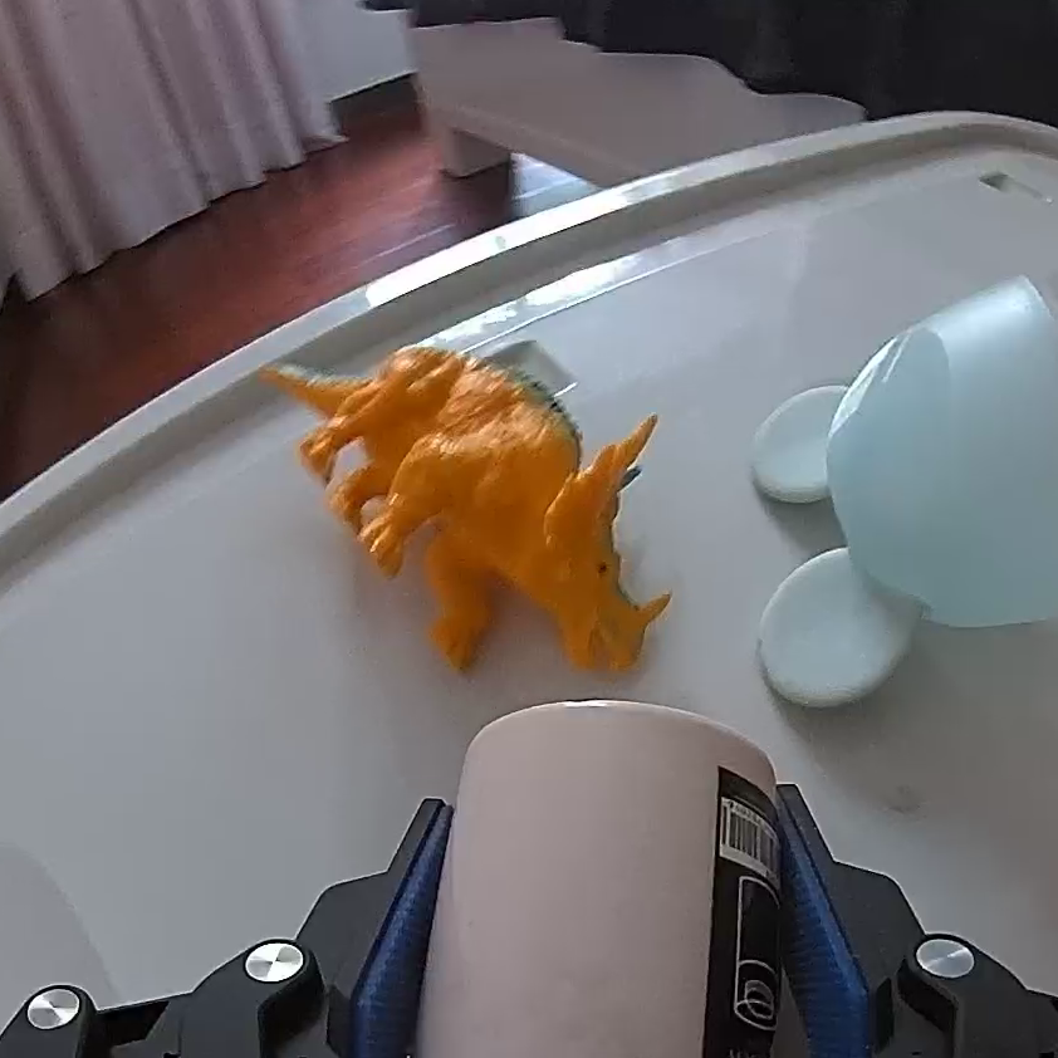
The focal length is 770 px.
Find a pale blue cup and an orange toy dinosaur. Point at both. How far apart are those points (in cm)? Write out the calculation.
Pale blue cup: at (973, 480), depth: about 10.3 cm
Orange toy dinosaur: at (470, 451), depth: about 13.1 cm
Offset across the image: about 7.8 cm
Depth offset = 13.1 - 10.3 = 2.8 cm
Straight-line distance = sqrt(offset across the image^2 + depth offset^2) = sqrt(7.8^2 + 2.8^2) = 8.3 cm
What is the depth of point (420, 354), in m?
0.147
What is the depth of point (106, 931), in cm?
12.2
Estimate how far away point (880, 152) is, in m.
0.268
